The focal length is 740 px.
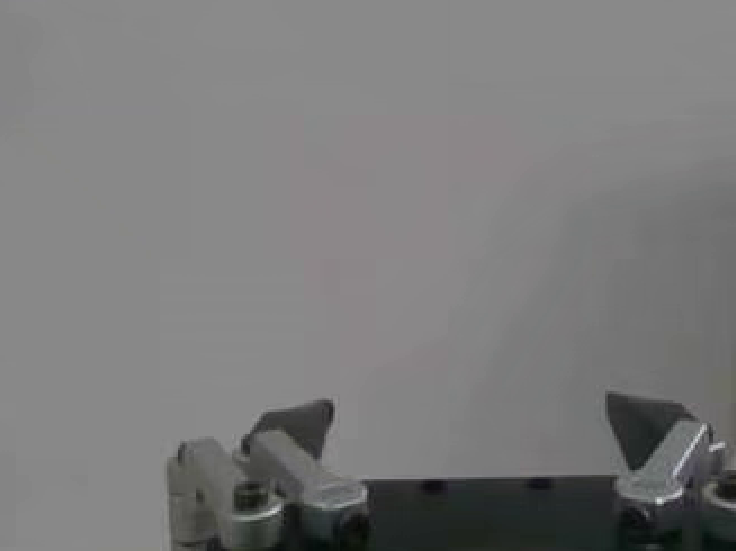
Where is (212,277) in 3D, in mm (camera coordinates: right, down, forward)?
(-107, 1, 535)

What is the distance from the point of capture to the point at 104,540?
52.1 cm

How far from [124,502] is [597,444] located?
0.348 m

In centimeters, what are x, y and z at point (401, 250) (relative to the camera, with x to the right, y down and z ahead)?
(2.6, -1.9, 55.6)

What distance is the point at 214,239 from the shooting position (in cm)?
53.5

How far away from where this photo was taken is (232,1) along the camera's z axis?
0.540 m

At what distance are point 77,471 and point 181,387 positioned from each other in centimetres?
8.4

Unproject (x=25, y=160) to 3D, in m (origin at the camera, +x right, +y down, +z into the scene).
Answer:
(-0.226, -0.077, 0.518)

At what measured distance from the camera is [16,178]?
51.7 centimetres

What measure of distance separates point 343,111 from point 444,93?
80mm

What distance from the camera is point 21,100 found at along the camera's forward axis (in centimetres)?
51.8

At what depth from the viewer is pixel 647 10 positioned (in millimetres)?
596

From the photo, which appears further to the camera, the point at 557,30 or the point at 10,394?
the point at 557,30

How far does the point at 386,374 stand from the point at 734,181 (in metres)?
0.343

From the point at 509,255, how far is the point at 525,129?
10.1cm

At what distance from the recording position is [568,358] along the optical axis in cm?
57.4

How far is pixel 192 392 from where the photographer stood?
0.532 meters

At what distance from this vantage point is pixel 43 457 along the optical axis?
0.517m

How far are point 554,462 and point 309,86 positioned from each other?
0.341 meters
